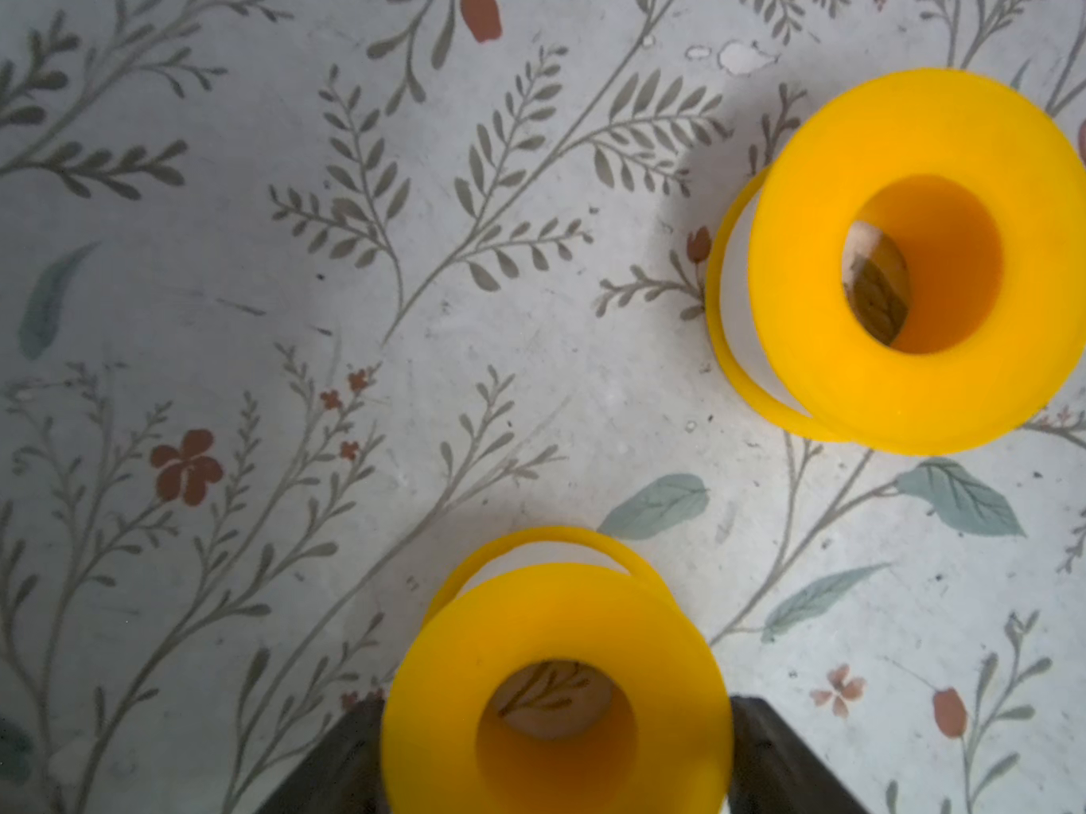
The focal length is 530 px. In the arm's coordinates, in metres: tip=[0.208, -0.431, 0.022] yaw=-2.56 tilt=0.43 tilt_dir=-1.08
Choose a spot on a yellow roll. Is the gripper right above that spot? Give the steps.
Yellow roll: pixel (930, 156)
Going straight down, the gripper lands at: (570, 680)
Offset right in the image ≈ 0.060 m
Offset up in the image ≈ 0.092 m
Image right, in the arm's axes = (cos(yaw), sin(yaw)) = (cos(-2.56), sin(-2.56)) = (-0.836, -0.549)
Image up, in the arm's axes = (-sin(yaw), cos(yaw)) = (0.549, -0.836)
Move = offset right × image right + offset up × image up = 0.060 × (-0.836, -0.549) + 0.092 × (0.549, -0.836) = (0.000, -0.110) m
Target = tip + move = (0.208, -0.431) + (0.000, -0.110) = (0.208, -0.541) m
Distance to move = √(0.000² + (-0.110)²) = 0.110 m
Lined up (within 0.02 m)? 0.110 ≥ 0.02, so no
